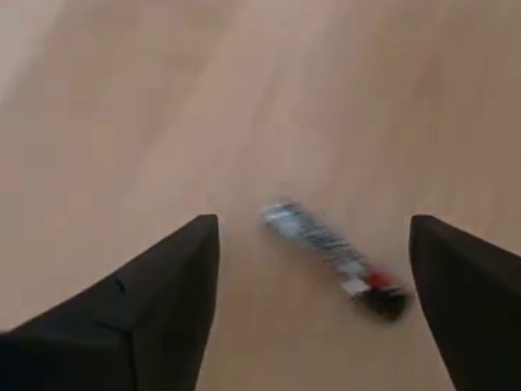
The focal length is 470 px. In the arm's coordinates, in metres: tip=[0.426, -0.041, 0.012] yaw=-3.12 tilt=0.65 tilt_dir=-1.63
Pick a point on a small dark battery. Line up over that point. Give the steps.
Small dark battery: at (371, 288)
Spot straight below the gripper: (315, 246)
Offset right in the picture ≈ 0.014 m
Offset up in the picture ≈ -0.010 m
Picture right, in the arm's axes = (cos(yaw), sin(yaw)) = (cos(-3.12), sin(-3.12)) = (-1.000, -0.022)
Picture up, in the arm's axes = (-sin(yaw), cos(yaw)) = (0.022, -1.000)
Move = offset right × picture right + offset up × picture up = 0.014 × (-1.000, -0.022) + (-0.010) × (0.022, -1.000) = (-0.014, 0.010) m
Target = tip + move = (0.426, -0.041) + (-0.014, 0.010) = (0.412, -0.031) m
Distance to move = √((-0.014)² + 0.010²) = 0.017 m
Lined up before the move (within 0.02 m)? 0.017 < 0.02, so yes
